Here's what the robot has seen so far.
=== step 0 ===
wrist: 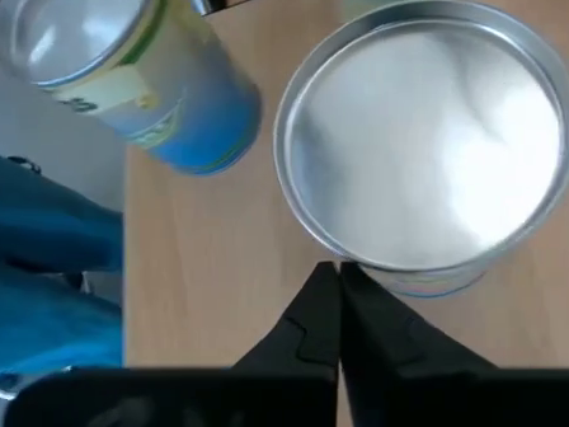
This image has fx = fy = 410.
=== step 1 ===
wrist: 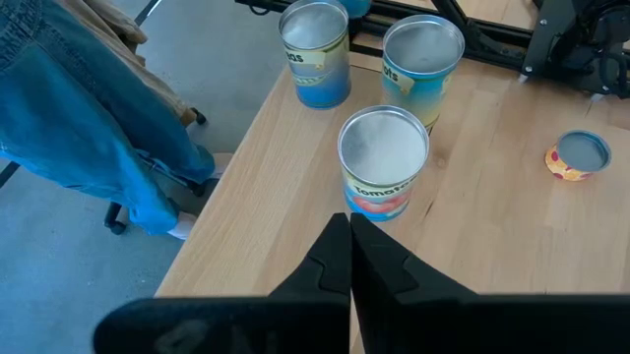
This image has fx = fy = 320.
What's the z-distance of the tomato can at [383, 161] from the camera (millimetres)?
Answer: 233 millimetres
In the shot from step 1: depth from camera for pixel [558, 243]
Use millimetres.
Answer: 414 millimetres
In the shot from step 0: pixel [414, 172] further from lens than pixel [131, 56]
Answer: no
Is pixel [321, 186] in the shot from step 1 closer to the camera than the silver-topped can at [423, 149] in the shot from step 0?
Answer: no
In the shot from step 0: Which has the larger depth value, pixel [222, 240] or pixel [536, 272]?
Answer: pixel [536, 272]
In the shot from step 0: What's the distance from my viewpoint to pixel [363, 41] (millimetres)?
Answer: 115 millimetres
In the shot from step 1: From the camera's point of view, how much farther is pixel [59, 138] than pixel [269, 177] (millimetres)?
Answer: 350 millimetres
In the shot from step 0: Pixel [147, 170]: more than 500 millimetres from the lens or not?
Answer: no
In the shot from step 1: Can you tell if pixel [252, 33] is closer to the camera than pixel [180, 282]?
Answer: no
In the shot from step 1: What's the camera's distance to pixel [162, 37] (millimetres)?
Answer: 1829 millimetres
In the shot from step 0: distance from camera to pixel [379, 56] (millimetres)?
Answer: 114 millimetres
